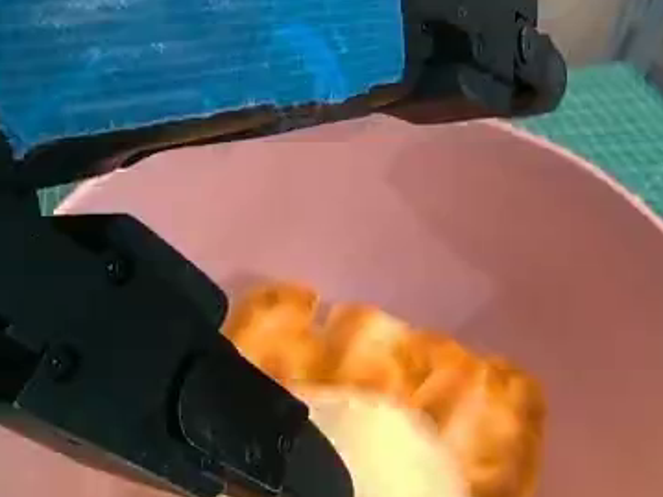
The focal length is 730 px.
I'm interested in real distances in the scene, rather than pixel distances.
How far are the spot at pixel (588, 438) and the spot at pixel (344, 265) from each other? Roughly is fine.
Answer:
~0.11 metres
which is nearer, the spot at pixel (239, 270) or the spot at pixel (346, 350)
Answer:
The spot at pixel (346, 350)
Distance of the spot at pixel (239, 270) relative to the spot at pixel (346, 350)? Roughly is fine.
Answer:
~0.06 metres
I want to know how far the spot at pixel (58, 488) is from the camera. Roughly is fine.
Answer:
~0.18 metres
